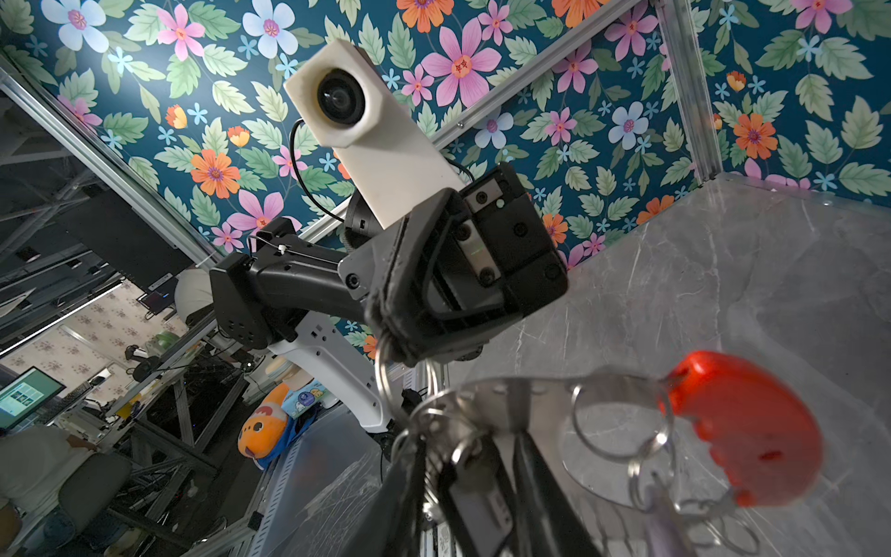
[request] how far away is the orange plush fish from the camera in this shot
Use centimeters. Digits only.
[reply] 79.8
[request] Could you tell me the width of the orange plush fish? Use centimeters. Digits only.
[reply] 9.5
